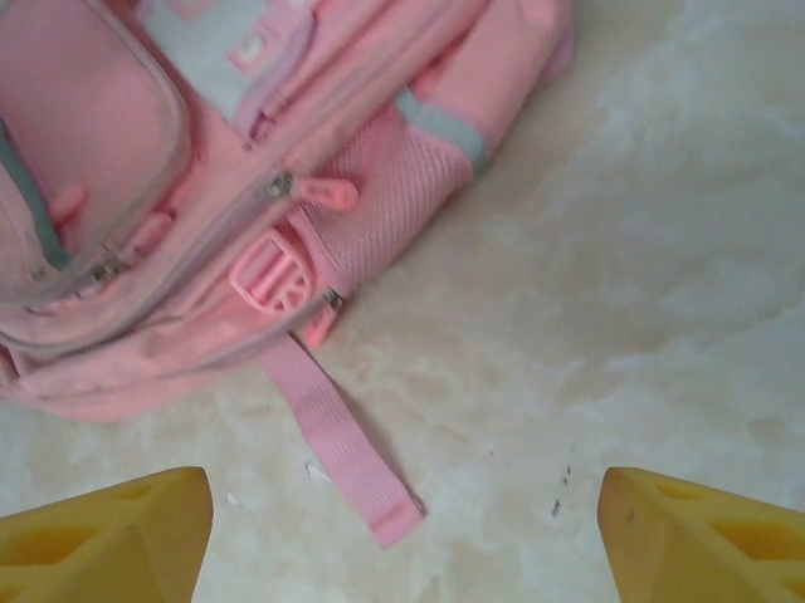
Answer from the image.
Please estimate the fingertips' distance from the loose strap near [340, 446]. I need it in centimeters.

Distance is 15.5 cm.

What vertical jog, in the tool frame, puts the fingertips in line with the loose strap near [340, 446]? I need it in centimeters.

The gripper should go 9.4 cm down.

